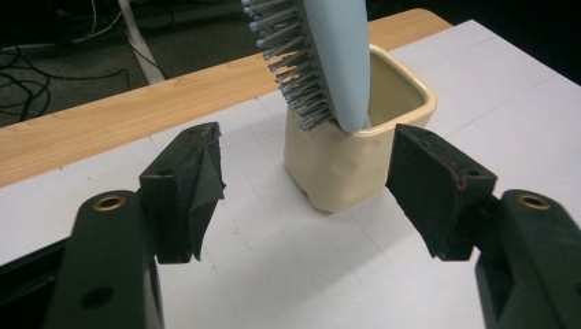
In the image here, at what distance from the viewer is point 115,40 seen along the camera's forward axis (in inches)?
58.05

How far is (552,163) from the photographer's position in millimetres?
320

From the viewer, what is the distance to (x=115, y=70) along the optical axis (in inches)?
52.91

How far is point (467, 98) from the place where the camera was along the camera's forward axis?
1.215 feet

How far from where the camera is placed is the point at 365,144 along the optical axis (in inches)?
7.01

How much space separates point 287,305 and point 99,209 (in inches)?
6.93

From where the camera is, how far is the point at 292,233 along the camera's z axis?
0.814 ft

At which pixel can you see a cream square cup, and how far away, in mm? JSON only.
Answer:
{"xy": [343, 170], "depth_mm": 200}

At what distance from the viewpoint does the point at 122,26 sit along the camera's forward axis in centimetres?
154.1

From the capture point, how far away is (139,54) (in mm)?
1392

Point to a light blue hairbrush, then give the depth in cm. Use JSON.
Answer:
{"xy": [329, 62], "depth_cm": 11.7}

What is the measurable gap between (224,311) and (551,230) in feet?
0.656

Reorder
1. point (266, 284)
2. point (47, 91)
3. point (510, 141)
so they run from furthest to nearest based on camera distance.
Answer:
point (47, 91) → point (510, 141) → point (266, 284)

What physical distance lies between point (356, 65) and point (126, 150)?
9.61 inches

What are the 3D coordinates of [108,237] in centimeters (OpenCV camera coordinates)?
(-3.8, 1.5, 6.2)

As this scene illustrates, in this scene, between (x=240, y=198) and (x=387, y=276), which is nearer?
(x=387, y=276)

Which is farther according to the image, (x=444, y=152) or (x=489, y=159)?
(x=489, y=159)

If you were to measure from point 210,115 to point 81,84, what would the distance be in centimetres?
129.8

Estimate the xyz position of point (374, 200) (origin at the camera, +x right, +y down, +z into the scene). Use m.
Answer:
(0.077, 0.033, 0.273)
